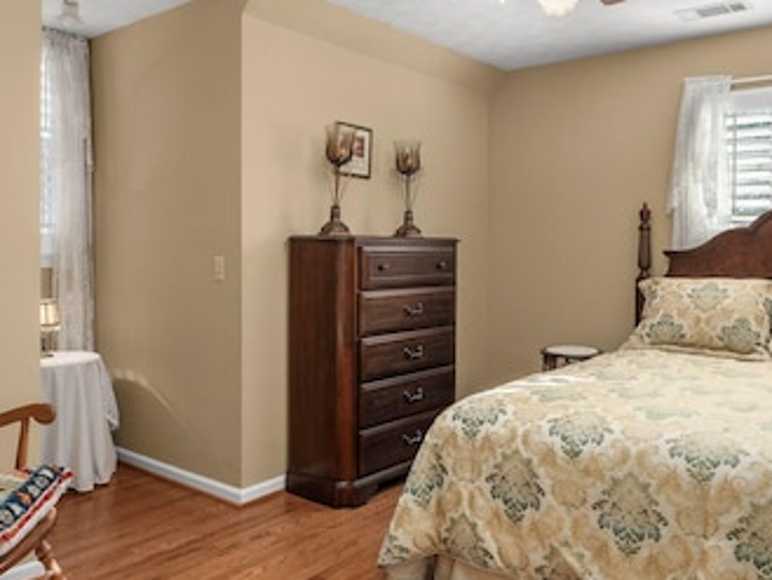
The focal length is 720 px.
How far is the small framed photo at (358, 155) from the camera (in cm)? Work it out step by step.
Opposite edges: (357, 124), (357, 178)
True size ≈ 30.4 cm
Size in pixels = 178 - 124 = 54 px
Distance = focal length · true size / size in pixels = 720 · 30.4 / 54 = 405.3 cm
